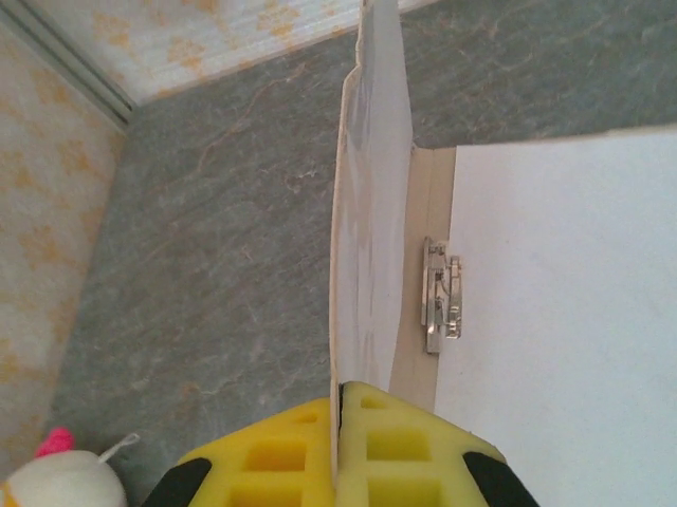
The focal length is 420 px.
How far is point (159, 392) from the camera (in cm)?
39.0
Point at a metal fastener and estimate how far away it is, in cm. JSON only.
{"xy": [442, 296], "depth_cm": 32.7}
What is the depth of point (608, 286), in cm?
29.7
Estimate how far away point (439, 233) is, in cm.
36.1
